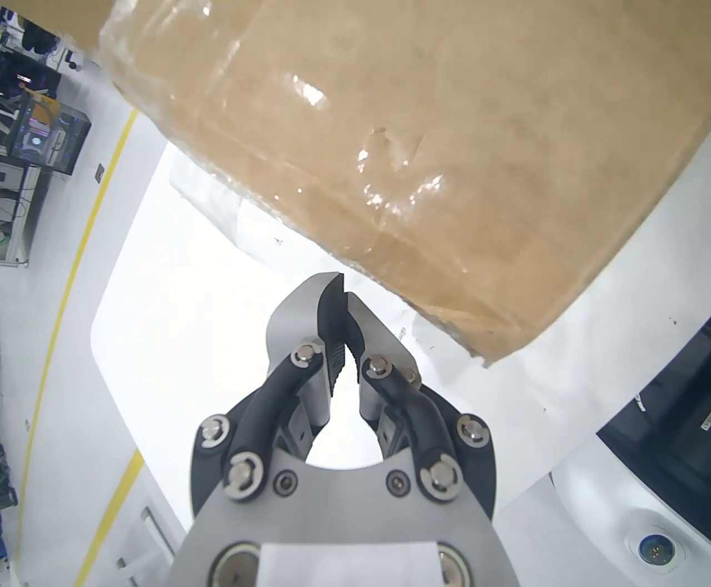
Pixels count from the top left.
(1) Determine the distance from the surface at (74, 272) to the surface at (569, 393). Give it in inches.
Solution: 108.7 inches
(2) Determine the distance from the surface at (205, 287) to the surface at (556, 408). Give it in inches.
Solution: 15.1 inches
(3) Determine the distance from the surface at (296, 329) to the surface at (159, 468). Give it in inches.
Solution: 18.1 inches
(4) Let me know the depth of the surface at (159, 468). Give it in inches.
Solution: 15.1 inches
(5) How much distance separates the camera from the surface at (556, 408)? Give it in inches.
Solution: 7.3 inches
